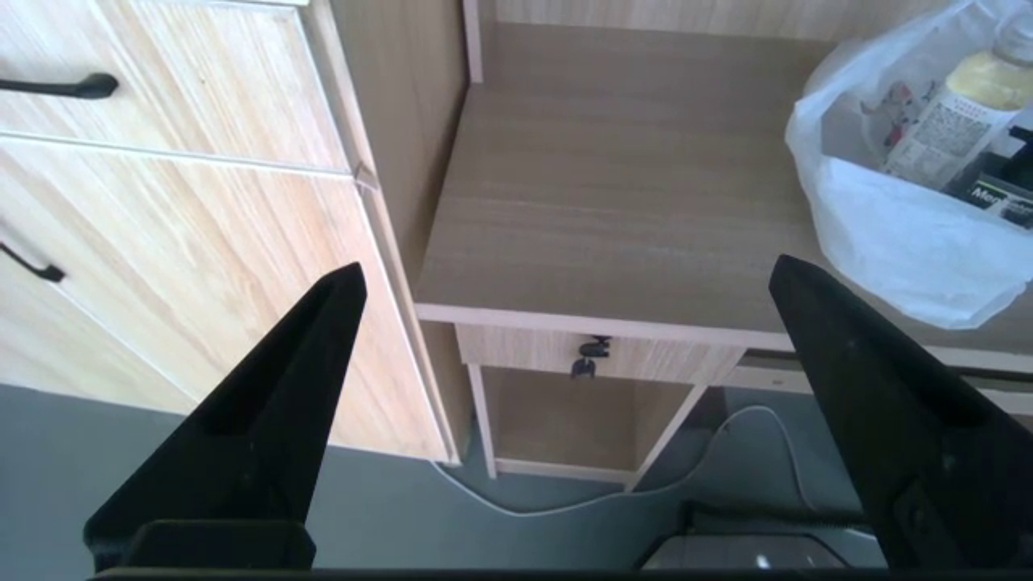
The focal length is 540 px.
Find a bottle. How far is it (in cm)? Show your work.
Position in the image: (985, 96)
Endpoints: (945, 79), (998, 131)
Apparent size = √((998 − 945)² + (131 − 79)²) = 74 px
Physical size ≈ 6.3 cm
Distance from the camera = focal length × physical size / apparent size = 540 × 6.3 / 74 = 46.0 cm
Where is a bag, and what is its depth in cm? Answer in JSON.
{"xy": [933, 255], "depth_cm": 42.8}
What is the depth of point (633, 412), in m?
1.051
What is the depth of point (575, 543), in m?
1.036
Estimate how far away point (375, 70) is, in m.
0.401
